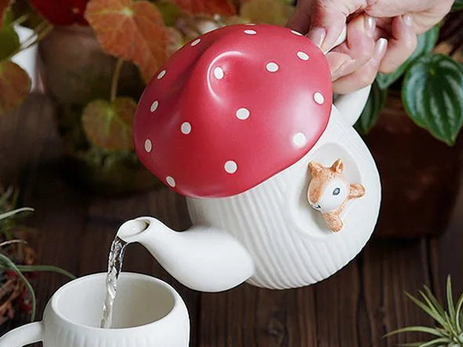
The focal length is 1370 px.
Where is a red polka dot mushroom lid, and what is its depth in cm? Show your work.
Location: (233, 109)
Opposite edges: (142, 160), (325, 59)
Span in pixels = sqrt((325 - 142)^2 + (160 - 59)^2) = 209 px
True span: about 12.0 cm
Distance from the camera = focal length * true span / span in pixels = 1370 * 12.0 / 209 = 78.7 cm
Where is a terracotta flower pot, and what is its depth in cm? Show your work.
Location: (415, 175)
Opposite edges: (398, 99), (423, 236)
Span in pixels = sqrt((423 - 398)^2 + (236 - 99)^2) = 139 px
True span: about 11.4 cm
Distance from the camera = focal length * true span / span in pixels = 1370 * 11.4 / 139 = 112.4 cm
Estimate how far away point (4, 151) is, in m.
1.299
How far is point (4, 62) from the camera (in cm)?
112.2
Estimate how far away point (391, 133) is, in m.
1.095
